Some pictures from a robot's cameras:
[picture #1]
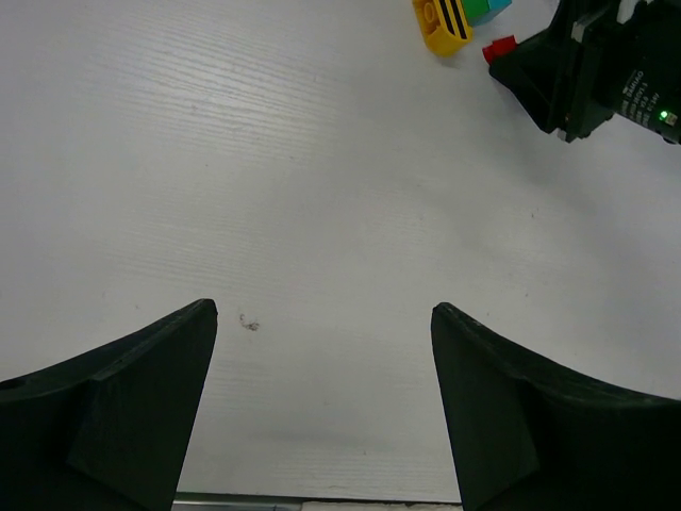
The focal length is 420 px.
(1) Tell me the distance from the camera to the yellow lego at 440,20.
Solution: About 0.289 m.
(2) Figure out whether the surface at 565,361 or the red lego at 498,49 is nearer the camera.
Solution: Pretty sure it's the red lego at 498,49.
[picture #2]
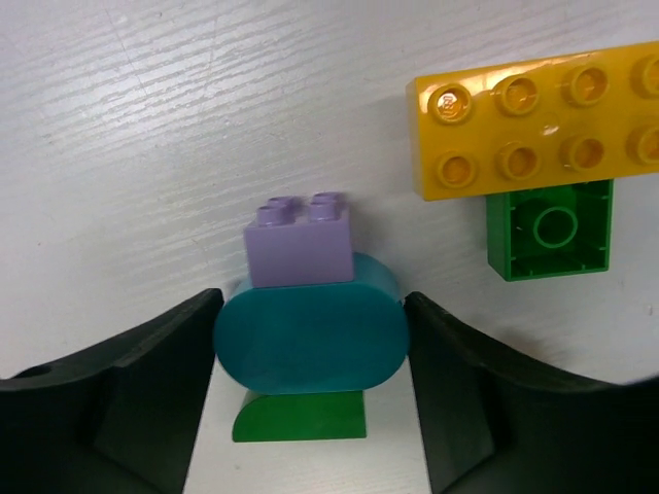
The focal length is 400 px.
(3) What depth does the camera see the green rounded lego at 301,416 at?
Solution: Looks like 0.135 m.
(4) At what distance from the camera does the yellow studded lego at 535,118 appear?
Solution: Looks like 0.098 m.
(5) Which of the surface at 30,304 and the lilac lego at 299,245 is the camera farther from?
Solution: Looks like the surface at 30,304.
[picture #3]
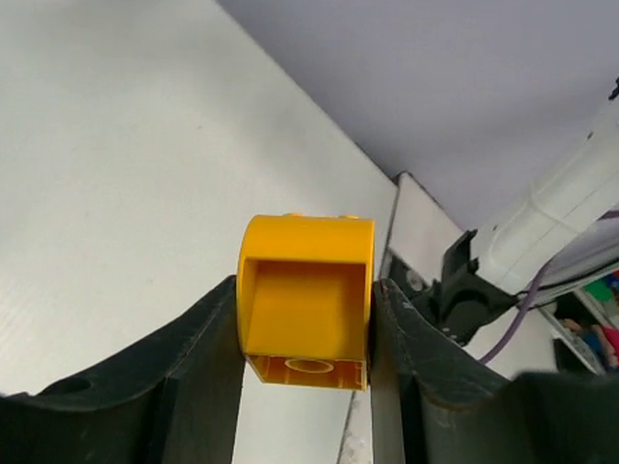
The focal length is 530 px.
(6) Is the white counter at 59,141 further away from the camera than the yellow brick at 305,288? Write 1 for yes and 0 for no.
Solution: 1
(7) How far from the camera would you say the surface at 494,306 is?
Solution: 0.506 m from the camera.
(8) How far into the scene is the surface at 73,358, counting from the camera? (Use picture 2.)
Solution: 0.084 m, roughly.
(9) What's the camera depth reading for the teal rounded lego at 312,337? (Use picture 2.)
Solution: Maybe 0.125 m.
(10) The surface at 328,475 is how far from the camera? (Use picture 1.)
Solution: Somewhere near 0.341 m.
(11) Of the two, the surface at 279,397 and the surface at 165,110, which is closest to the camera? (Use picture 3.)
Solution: The surface at 279,397 is closest.
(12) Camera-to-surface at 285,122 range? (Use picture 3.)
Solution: 0.645 m.
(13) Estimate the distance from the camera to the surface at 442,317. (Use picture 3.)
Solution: Looks like 0.537 m.
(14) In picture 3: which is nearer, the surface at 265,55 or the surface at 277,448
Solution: It's the surface at 277,448.
